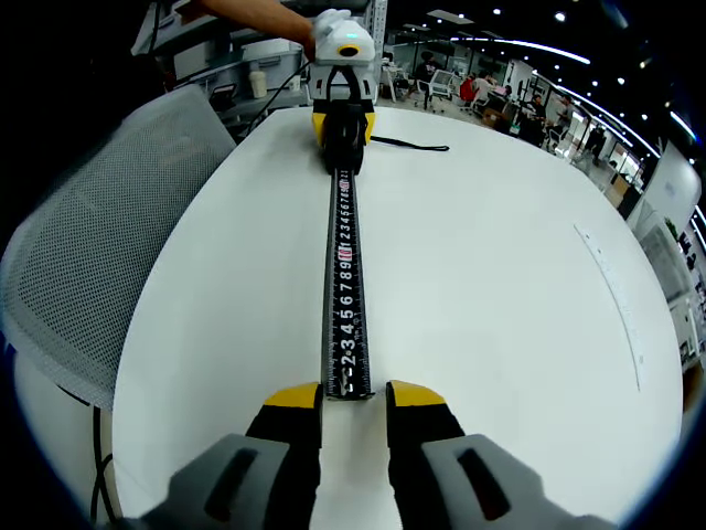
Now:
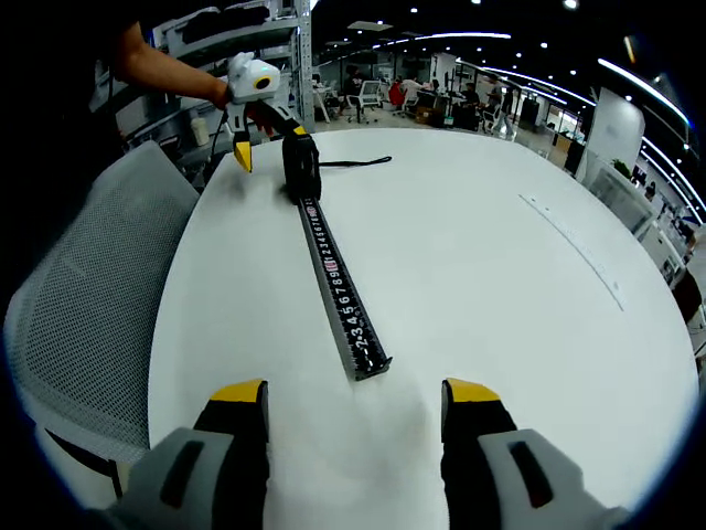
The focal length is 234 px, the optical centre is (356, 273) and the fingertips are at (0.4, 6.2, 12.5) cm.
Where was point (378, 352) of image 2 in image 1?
[364, 379]
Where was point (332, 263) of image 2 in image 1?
[347, 251]
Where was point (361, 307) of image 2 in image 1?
[362, 315]
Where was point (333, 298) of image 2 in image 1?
[334, 295]
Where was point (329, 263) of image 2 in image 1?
[343, 250]
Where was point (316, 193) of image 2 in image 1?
[354, 167]
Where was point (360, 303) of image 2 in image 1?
[362, 309]
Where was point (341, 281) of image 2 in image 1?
[350, 275]
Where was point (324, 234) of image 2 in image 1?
[350, 214]
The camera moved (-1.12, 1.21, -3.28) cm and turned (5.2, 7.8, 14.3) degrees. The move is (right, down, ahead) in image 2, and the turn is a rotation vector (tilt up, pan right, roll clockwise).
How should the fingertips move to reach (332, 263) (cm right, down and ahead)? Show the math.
Match in image 1: (347, 251)
Lens distortion: small
With the camera's turn undone = (347, 251) rotated by (-5.2, -7.8, -14.3) degrees = (313, 279)
Parallax in x = 313 - 332 = -19 px
Pixels from centre = 313 - 356 = -43 px
Depth = (focal length * move right - pixels from centre * move ahead) / parallax = (234 * (-1.12) - (-43) * (-3.28)) / (-19) = (-262.08 - 141.04) / (-19) = -403.12 / (-19) = 21.2 cm
Right of the camera = (x - centre x) * depth / focal length = (332 - 356) * 21.2 / 234 = -2.2 cm
Down from the camera = (y - centre y) * depth / focal length = (263 - 273) * 21.2 / 234 = -0.9 cm
Offset = (right, down, depth) - fingertips = (-2.2, -0.9, 21.2) - (0.4, 6.2, 12.5) = (-2.6, -7.1, 8.7) cm
Would closing now pinch that exact spot? no
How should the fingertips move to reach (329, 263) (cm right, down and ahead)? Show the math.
Match in image 1: (343, 250)
Lens distortion: small
With the camera's turn undone = (343, 250) rotated by (-5.2, -7.8, -14.3) degrees = (308, 279)
Parallax in x = 308 - 329 = -21 px
Pixels from centre = 308 - 356 = -48 px
Depth = (focal length * move right - pixels from centre * move ahead) / parallax = (234 * (-1.12) - (-48) * (-3.28)) / (-21) = (-262.08 - 157.44) / (-21) = -419.52 / (-21) = 20.0 cm
Right of the camera = (x - centre x) * depth / focal length = (329 - 356) * 20.0 / 234 = -2.3 cm
Down from the camera = (y - centre y) * depth / focal length = (263 - 273) * 20.0 / 234 = -0.9 cm
Offset = (right, down, depth) - fingertips = (-2.3, -0.9, 20.0) - (0.4, 6.2, 12.5) = (-2.7, -7.1, 7.5) cm
Would closing now pinch that exact spot? no
